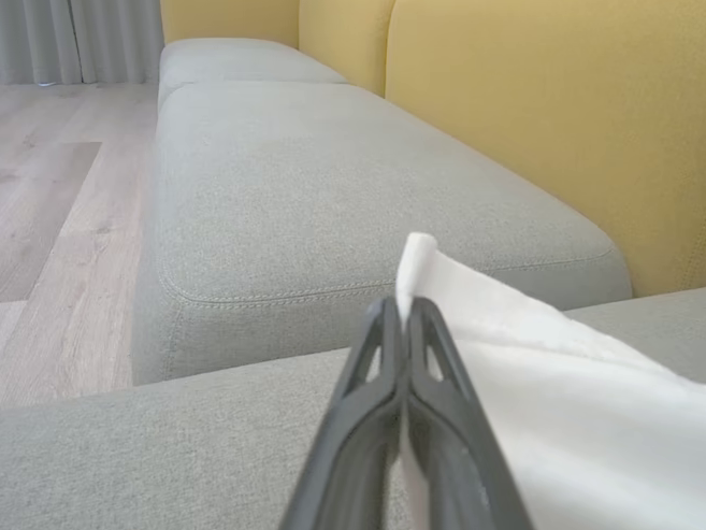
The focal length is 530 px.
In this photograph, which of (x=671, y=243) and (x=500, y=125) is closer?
(x=671, y=243)

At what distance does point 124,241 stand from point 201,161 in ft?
2.045

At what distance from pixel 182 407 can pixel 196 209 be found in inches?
13.52

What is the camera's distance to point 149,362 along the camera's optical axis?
505 millimetres

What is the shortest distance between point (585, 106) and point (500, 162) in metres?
0.215

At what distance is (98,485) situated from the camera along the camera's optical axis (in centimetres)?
26.1

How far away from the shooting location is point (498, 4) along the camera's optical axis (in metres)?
0.863

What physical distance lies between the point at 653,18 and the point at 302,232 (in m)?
0.477

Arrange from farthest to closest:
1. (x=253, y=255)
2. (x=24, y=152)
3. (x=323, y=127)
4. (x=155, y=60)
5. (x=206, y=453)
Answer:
(x=155, y=60) → (x=24, y=152) → (x=323, y=127) → (x=253, y=255) → (x=206, y=453)

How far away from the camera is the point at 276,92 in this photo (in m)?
1.133

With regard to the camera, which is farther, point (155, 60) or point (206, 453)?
point (155, 60)

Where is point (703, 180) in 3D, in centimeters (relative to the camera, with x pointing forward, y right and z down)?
(53.5, 38.1, -9.2)

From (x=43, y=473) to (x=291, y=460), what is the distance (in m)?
0.120

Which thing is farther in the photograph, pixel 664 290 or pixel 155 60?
pixel 155 60

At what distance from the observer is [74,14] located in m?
2.806

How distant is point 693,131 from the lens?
0.530 meters

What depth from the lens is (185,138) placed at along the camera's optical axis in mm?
873

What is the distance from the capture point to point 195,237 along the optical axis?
0.555 m

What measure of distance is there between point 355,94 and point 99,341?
0.723 meters

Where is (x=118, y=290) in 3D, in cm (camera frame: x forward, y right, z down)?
(108.7, -46.4, 5.0)

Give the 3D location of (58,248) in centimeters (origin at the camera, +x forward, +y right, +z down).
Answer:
(124.3, -66.9, -3.8)

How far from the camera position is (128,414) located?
1.013 feet

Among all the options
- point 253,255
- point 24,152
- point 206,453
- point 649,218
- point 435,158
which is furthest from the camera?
point 24,152
